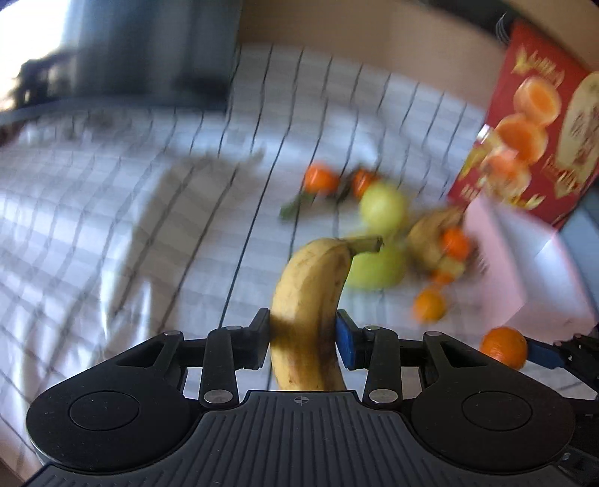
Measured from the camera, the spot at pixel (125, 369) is 6.1 cm away.
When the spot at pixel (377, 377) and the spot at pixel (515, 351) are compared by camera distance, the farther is the spot at pixel (515, 351).
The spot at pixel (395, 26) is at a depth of 30.7 cm.
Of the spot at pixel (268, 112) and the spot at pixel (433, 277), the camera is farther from the spot at pixel (268, 112).
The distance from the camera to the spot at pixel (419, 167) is 40.6 cm.
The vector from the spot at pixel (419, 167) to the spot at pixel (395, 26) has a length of 23.3 cm.
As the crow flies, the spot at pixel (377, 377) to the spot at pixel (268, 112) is 39.8 cm.
